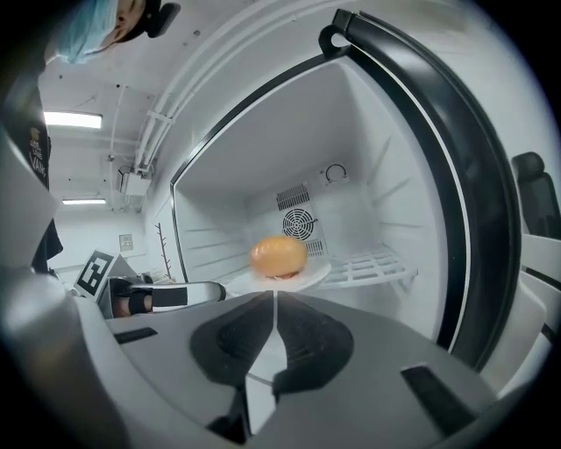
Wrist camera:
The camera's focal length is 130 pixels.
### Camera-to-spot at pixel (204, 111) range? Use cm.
about 132.5 cm

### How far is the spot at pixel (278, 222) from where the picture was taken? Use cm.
about 36.1 cm

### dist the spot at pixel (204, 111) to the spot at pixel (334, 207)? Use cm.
about 210.6 cm

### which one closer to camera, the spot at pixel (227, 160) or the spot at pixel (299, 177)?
the spot at pixel (227, 160)

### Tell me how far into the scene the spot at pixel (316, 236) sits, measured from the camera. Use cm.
about 31.0 cm

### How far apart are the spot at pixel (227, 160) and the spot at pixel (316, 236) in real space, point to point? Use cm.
about 25.3 cm

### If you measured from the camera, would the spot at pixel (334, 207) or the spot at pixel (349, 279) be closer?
the spot at pixel (349, 279)

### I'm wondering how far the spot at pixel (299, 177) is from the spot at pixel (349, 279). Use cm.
about 26.4 cm

